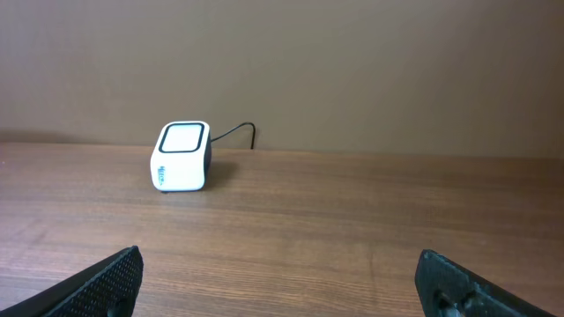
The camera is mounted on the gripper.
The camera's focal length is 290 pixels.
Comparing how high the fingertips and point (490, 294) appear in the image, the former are higher.
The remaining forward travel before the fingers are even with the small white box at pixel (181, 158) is 14.0 in.
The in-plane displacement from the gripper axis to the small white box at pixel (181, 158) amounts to 6.5 in to the left and 4.9 in down.
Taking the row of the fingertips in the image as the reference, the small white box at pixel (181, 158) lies above it.
